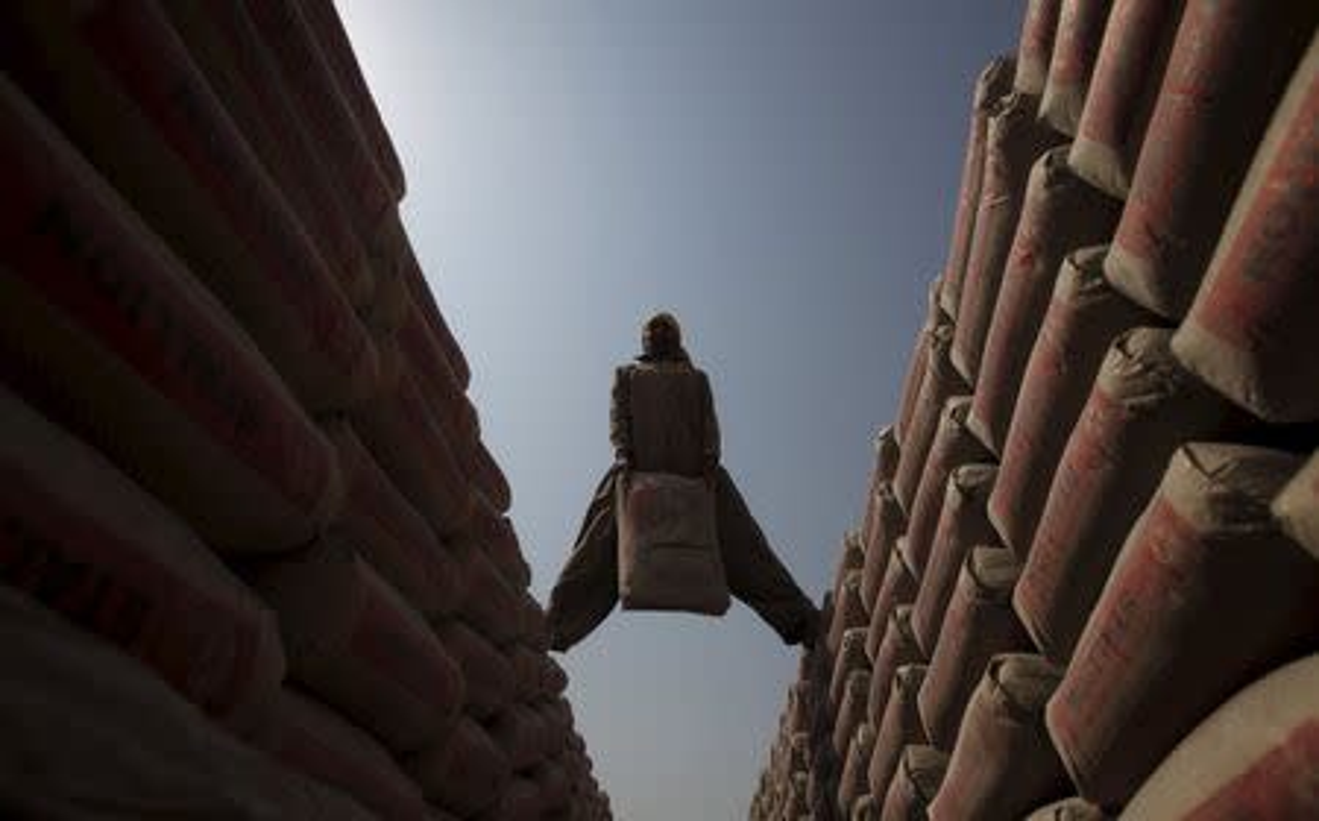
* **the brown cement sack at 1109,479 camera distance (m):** 3.53
